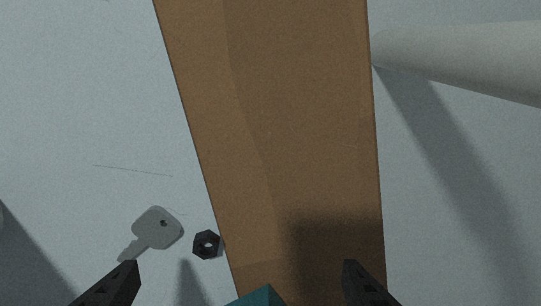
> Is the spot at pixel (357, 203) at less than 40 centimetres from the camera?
Yep.
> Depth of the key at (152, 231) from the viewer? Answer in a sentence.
The key at (152, 231) has a depth from the camera of 15.2 centimetres.
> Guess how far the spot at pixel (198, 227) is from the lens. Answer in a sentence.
In this image, the depth of the spot at pixel (198, 227) is roughly 15.6 centimetres.
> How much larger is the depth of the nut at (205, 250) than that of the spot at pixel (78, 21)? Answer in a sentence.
From the viewpoint, the nut at (205, 250) is farther than the spot at pixel (78, 21) by approximately 3.8 centimetres.
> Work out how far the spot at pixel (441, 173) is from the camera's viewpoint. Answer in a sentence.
From where the picture was taken, the spot at pixel (441, 173) is about 87.7 centimetres away.
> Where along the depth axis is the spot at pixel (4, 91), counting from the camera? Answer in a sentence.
The depth of the spot at pixel (4, 91) is 12.9 centimetres.
